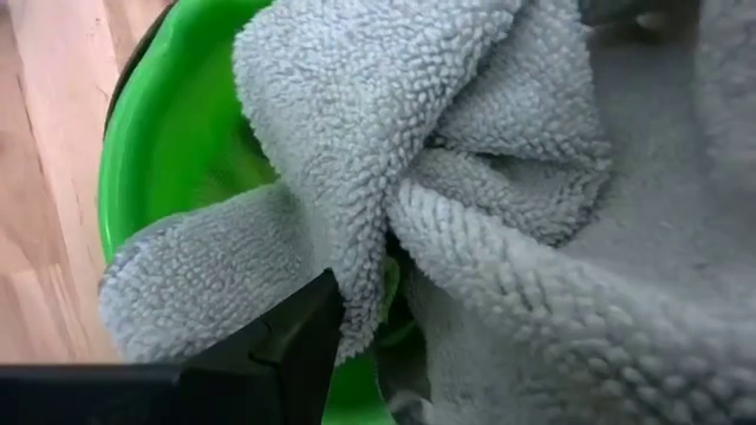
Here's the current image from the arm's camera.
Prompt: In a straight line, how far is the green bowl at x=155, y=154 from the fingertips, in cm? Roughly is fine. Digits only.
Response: 9

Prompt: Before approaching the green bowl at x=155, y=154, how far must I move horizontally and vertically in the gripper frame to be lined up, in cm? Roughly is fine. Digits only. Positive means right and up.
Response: -8, 3

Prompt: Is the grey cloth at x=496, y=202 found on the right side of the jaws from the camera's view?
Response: yes

